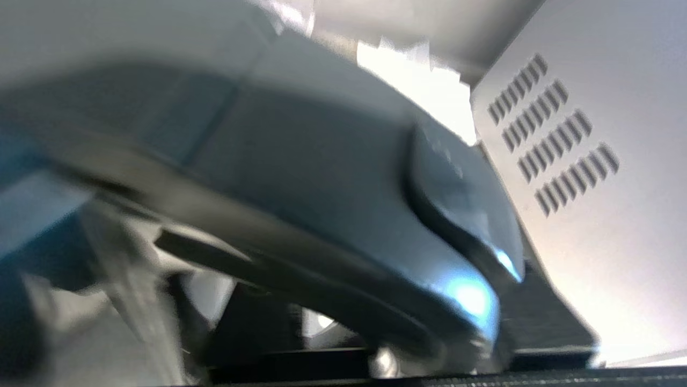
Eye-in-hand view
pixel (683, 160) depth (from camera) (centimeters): 18.1
